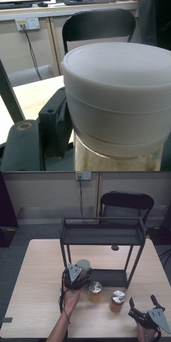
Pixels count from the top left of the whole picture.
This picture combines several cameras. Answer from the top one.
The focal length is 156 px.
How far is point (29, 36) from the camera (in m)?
1.35
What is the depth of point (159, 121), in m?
0.06
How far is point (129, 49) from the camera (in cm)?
8.3
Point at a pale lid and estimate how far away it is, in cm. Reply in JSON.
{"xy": [126, 93], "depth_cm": 5.1}
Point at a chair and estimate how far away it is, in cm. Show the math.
Position in the image: (99, 24)
Edges: (62, 34), (135, 21)
Apparent size = sqrt((135 - 62)^2 + (34 - 21)^2) = 74 px
Real size: about 46.8 cm
Distance from the camera = focal length * real size / apparent size = 156 * 46.8 / 74 = 98.7 cm
